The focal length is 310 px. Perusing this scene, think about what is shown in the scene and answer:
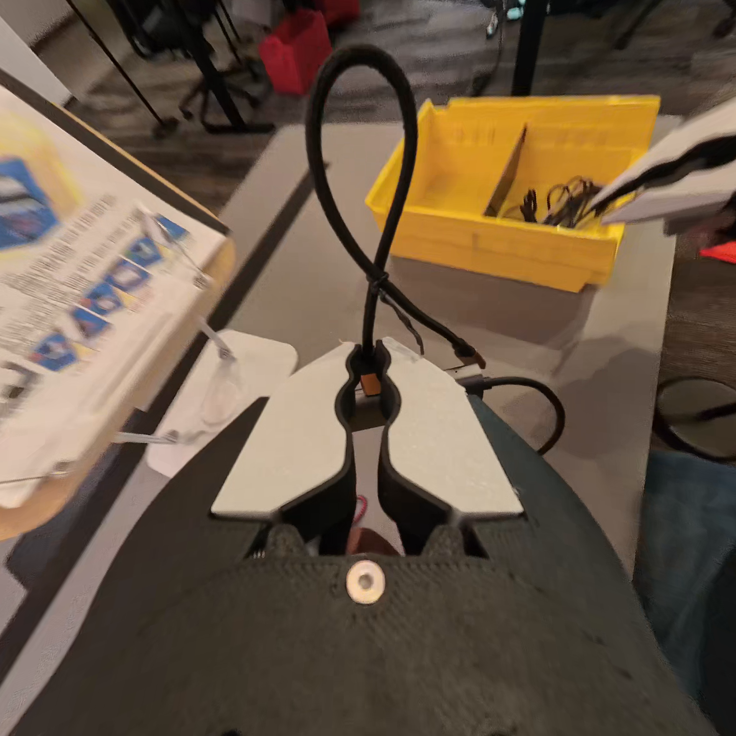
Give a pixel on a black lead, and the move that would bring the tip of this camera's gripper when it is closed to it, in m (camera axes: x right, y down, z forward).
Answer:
(551, 414), offset (0.201, 0.061, 0.195)

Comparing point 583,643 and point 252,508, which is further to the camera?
point 252,508

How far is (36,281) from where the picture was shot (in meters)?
0.26

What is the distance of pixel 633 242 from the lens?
396 mm

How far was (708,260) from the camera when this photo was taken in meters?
1.05

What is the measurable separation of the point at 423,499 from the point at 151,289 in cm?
32.6

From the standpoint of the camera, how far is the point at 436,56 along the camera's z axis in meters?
1.98

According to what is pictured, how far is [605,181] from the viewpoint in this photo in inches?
16.90

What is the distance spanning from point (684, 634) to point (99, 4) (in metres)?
7.56

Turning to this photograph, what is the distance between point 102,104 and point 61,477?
463.7 cm

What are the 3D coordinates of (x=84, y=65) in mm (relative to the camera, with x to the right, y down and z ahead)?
(-3223, -3441, 3510)

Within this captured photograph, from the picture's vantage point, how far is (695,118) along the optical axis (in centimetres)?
20.9

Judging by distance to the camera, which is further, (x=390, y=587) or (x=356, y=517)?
(x=356, y=517)

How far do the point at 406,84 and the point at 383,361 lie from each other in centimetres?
8.3

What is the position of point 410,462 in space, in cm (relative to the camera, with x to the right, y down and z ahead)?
(1.0, 2.2, 7.3)

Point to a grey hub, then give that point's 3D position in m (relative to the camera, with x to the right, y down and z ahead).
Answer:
(468,374), at (0.052, 0.003, 0.160)

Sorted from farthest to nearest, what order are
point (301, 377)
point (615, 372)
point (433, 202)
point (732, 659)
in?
point (433, 202) → point (615, 372) → point (732, 659) → point (301, 377)

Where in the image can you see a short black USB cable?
(318, 159)

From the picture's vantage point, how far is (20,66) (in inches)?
114.18

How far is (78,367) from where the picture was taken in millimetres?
261
